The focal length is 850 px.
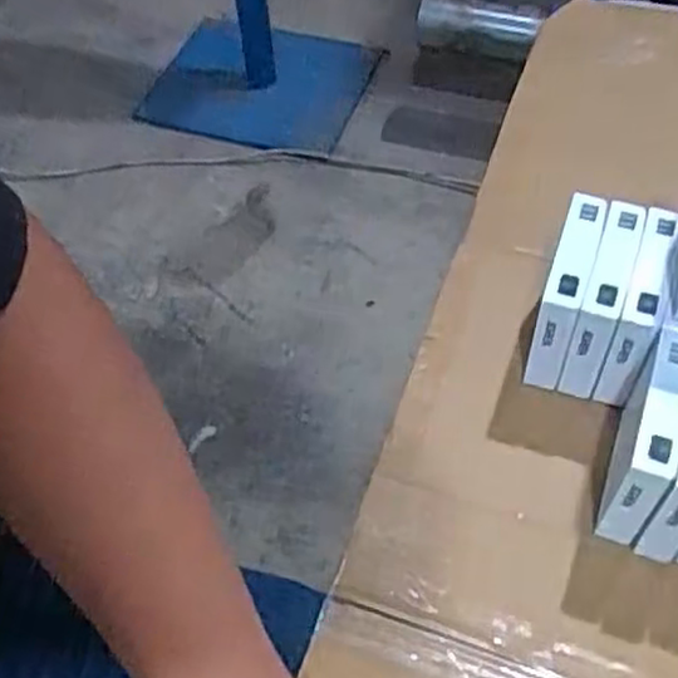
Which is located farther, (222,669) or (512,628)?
(512,628)

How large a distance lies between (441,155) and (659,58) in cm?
93.0

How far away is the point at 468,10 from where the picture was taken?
5.113ft

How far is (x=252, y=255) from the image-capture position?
1.52 metres

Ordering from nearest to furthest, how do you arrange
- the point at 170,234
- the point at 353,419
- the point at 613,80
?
the point at 613,80
the point at 353,419
the point at 170,234

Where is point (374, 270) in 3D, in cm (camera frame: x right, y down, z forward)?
(6.4, -12.5, 154.3)

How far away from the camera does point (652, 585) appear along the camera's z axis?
0.46 m

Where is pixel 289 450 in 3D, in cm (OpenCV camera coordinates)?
(-8.0, 17.6, 137.3)

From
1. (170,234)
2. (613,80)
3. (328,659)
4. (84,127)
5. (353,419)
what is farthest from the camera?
(84,127)

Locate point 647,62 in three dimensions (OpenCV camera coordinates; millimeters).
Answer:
(273, -247, 752)

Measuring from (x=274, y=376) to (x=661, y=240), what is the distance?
993 mm

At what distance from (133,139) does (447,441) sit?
1.34 metres

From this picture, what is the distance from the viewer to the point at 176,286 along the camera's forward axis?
1515 millimetres

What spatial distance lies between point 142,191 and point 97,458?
131.1 cm

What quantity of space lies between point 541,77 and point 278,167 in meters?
0.96

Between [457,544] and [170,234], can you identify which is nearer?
[457,544]

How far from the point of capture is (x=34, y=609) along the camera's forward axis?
0.43m

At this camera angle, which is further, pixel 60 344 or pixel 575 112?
pixel 575 112

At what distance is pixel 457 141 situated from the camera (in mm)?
1685

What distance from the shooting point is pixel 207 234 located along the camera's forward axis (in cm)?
155.9

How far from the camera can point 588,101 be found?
30.64 inches

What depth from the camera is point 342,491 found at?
1.33 meters

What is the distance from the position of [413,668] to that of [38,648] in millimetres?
186
